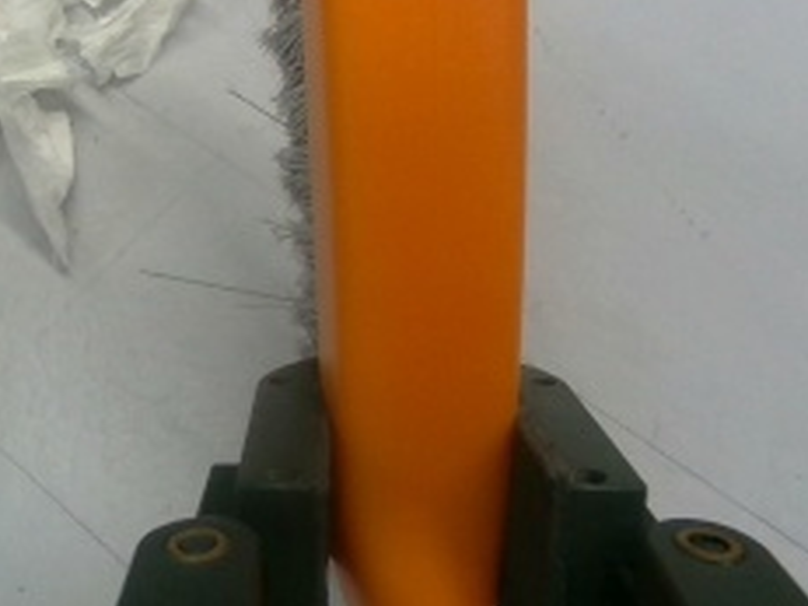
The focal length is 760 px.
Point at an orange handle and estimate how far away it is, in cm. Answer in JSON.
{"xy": [414, 22], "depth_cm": 7.7}
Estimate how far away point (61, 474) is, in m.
0.172
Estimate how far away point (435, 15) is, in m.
0.077
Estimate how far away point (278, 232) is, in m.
0.194
